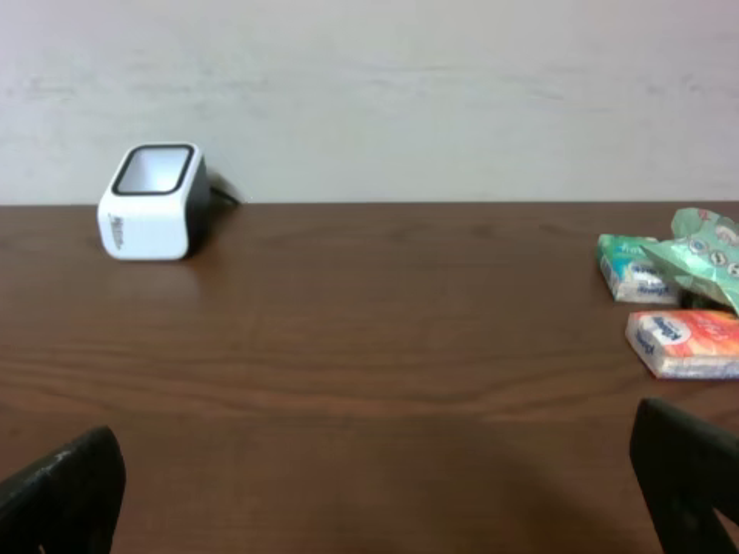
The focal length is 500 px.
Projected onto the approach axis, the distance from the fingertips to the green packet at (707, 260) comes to 26.6 cm.
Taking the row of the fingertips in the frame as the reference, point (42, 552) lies below it.
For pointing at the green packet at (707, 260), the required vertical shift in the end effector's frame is down.
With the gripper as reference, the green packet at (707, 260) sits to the right.
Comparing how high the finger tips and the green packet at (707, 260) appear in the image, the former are lower.
